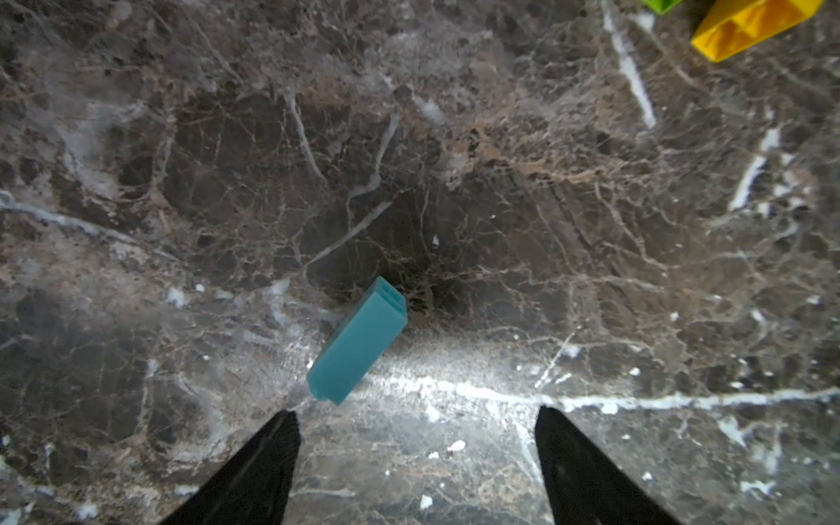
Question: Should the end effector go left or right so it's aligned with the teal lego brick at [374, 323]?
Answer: The teal lego brick at [374, 323]? left.

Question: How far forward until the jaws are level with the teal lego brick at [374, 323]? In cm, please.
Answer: Still 1.8 cm.

